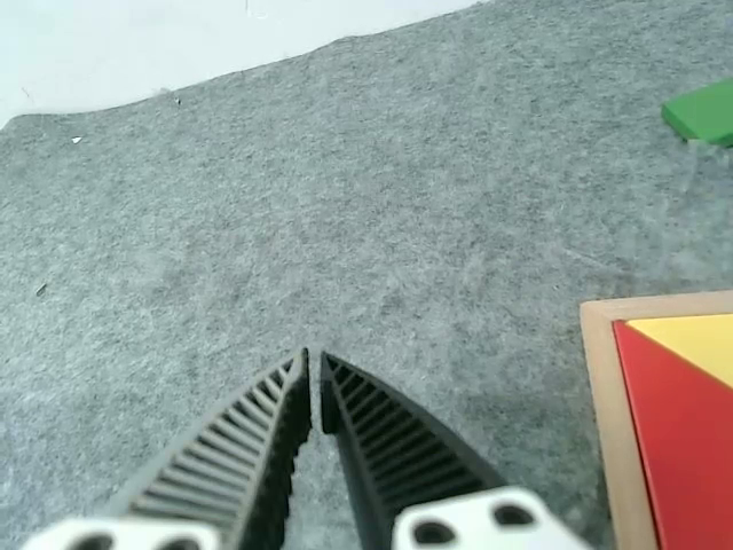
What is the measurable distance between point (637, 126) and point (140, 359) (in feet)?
0.847

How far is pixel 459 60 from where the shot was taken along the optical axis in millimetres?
310

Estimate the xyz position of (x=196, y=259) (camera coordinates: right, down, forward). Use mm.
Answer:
(-93, -12, 285)

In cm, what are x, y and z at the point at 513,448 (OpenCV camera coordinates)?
(4.9, 5.6, 17.2)

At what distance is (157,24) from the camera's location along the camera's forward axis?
39.2 cm

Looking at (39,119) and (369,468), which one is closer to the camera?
(369,468)

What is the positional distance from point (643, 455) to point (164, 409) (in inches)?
7.51

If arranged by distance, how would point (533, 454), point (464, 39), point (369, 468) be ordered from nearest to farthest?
point (369, 468) < point (533, 454) < point (464, 39)

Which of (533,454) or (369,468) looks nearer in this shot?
(369,468)

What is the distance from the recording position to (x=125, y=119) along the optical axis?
408 mm

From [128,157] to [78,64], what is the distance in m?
0.124

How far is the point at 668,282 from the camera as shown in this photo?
187 mm

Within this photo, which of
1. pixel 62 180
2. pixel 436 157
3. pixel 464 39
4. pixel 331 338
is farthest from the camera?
pixel 62 180

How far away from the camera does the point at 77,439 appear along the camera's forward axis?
9.50 inches

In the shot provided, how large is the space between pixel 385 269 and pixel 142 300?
0.453 feet

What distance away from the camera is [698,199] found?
0.202 m

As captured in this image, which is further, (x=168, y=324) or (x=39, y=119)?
(x=39, y=119)

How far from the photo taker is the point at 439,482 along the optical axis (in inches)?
3.44

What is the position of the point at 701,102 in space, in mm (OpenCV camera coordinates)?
(144, -76, 222)

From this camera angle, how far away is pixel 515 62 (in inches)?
11.42

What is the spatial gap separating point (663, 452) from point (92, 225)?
33.7 centimetres

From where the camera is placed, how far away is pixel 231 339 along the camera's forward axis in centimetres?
24.3

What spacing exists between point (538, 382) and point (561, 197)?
0.087m
